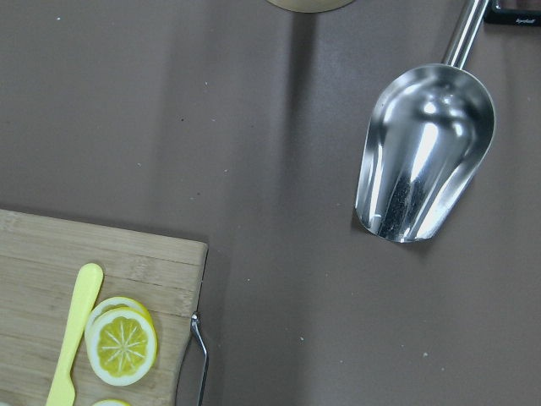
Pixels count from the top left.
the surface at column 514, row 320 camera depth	33 cm
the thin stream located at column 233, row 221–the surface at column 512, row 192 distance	Thin stream not found
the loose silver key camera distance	Loose silver key not visible
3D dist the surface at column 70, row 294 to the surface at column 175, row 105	20 cm
